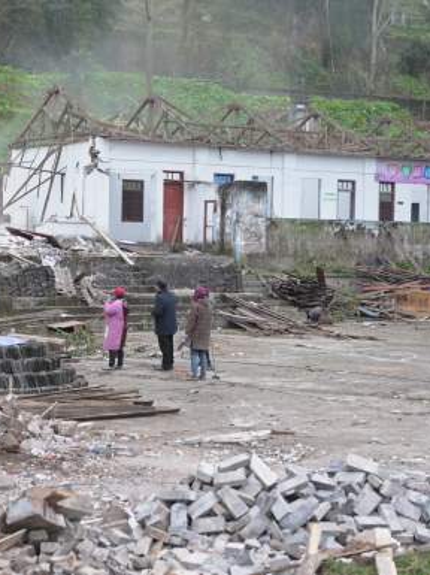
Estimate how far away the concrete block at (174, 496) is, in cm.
881.2
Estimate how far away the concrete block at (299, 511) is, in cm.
845.3
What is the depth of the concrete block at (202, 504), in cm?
860.2
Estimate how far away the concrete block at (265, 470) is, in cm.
885.2
